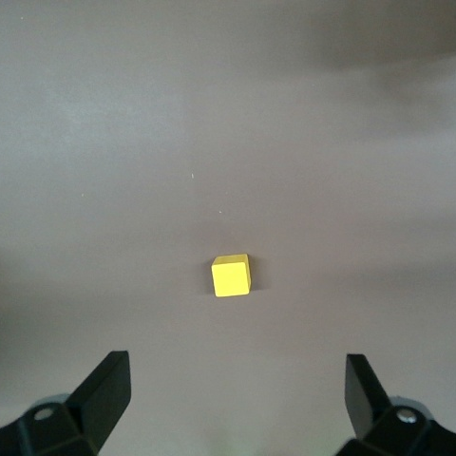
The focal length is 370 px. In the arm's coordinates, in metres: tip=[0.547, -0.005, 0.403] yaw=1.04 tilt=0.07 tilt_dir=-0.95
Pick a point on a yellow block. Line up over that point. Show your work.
Yellow block: at (230, 268)
Going straight down, the gripper lands at: (263, 220)
Gap right in the picture ≈ -0.047 m
Gap up in the picture ≈ -0.060 m
Picture right, in the arm's axes = (cos(yaw), sin(yaw)) = (cos(1.04), sin(1.04)) = (0.506, 0.862)
Picture up, in the arm's axes = (-sin(yaw), cos(yaw)) = (-0.862, 0.506)
Move = gap right * picture right + gap up * picture up = -0.047 * (0.506, 0.862) + (-0.060) * (-0.862, 0.506) = (0.028, -0.071) m
Goal = tip + move = (0.547, -0.005) + (0.028, -0.071) = (0.575, -0.076) m
Length of the move = sqrt(0.028^2 + (-0.071)^2) = 0.076 m
Already lined up (within 0.02 m)? 0.076 >= 0.02, so no
